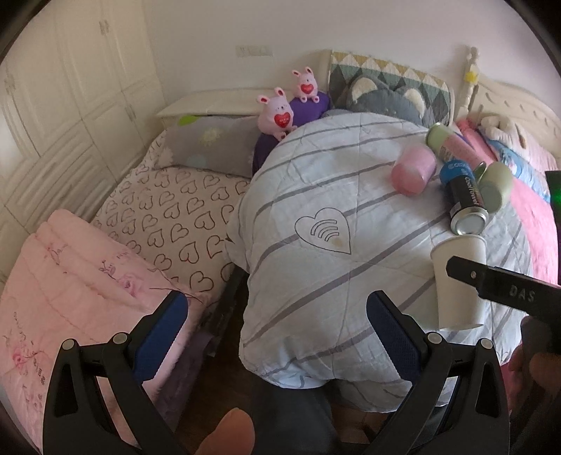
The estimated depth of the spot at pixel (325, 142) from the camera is 35 centimetres.
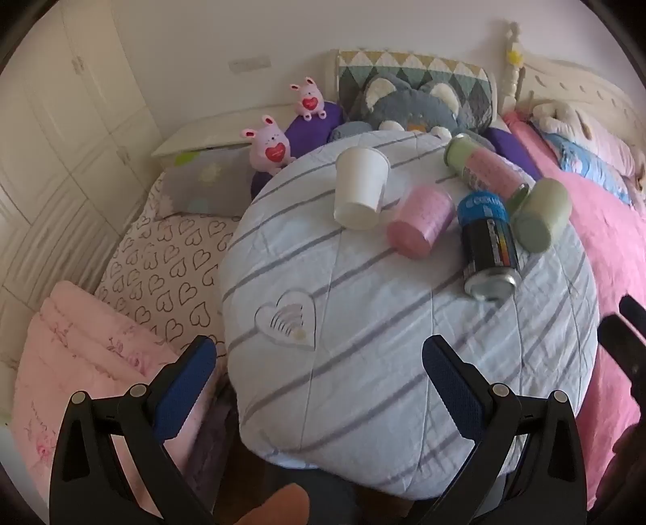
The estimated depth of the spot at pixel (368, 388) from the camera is 20 centimetres.
